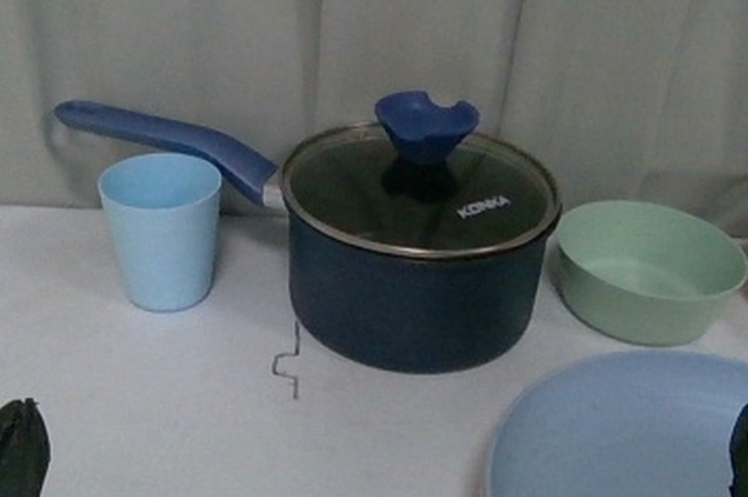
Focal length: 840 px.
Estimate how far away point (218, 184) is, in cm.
52.3
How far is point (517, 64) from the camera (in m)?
0.55
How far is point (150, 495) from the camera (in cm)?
42.2
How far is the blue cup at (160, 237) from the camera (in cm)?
54.9
